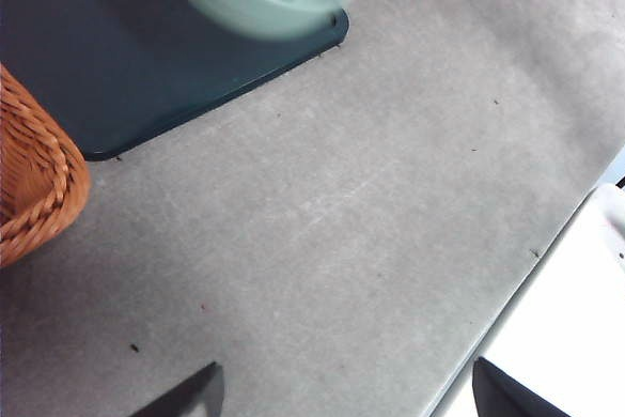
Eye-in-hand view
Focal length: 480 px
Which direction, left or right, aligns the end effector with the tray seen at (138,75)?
left
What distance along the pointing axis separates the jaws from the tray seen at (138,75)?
24.8 cm
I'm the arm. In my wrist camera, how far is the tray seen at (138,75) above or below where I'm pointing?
up: 7.1 cm
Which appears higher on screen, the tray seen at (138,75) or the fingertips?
the tray seen at (138,75)
